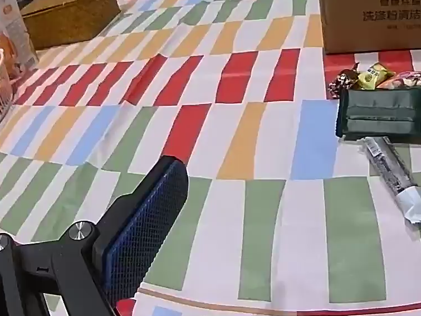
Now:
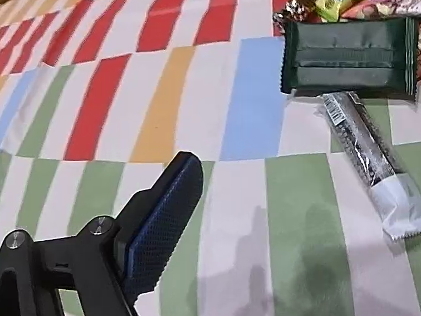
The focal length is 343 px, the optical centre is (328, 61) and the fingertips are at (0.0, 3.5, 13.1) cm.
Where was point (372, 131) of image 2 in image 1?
[399, 160]
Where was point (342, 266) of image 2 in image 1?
[377, 247]
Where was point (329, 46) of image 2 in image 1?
[370, 106]
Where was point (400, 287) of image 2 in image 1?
[416, 260]
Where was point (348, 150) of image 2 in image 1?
[382, 172]
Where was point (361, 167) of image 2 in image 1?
[391, 182]
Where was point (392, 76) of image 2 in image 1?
[413, 127]
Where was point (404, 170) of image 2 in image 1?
[419, 185]
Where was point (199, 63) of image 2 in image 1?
[270, 114]
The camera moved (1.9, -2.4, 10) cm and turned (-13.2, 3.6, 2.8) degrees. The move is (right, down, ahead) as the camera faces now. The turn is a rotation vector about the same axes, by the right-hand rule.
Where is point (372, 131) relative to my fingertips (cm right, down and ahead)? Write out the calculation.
In image 1: (399, 160)
Lens distortion: too large to triangulate
Estimated depth ~ 19.1 cm
Right of the camera = (x - centre x) * depth / focal length = (372 - 328) * 19.1 / 343 = 2.5 cm
Down from the camera = (y - centre y) * depth / focal length = (131 - 61) * 19.1 / 343 = 3.9 cm
Offset = (right, down, depth) - fingertips = (2.5, 3.9, 19.1) - (0.0, 3.5, 13.1) = (2.5, 0.4, 6.0) cm
If I closed now, would that point be between the fingertips? no
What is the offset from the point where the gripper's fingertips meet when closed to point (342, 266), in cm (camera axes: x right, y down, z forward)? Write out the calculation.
In image 1: (377, 247)
Lens distortion: large, but it has little effect on this depth
Without the rotation = (377, 247) rotated by (13.2, -3.6, -2.8) degrees = (358, 152)
Disparity in y = 152 - 266 = -114 px
Pixels from centre = 152 - 61 = 91 px
Depth = (focal length * move down - pixels from centre * move ahead) / disparity = (343 * (-2.4) - 91 * 10) / (-114) = (-823.2 - 910) / (-114) = -1733.2 / (-114) = 15.2 cm
Right of the camera ~ 0.7 cm
Down from the camera ~ 10.4 cm
Offset = (right, down, depth) - fingertips = (0.7, 10.4, 15.2) - (0.0, 3.5, 13.1) = (0.7, 6.9, 2.1) cm
If I closed now, would that point be between the fingertips? no
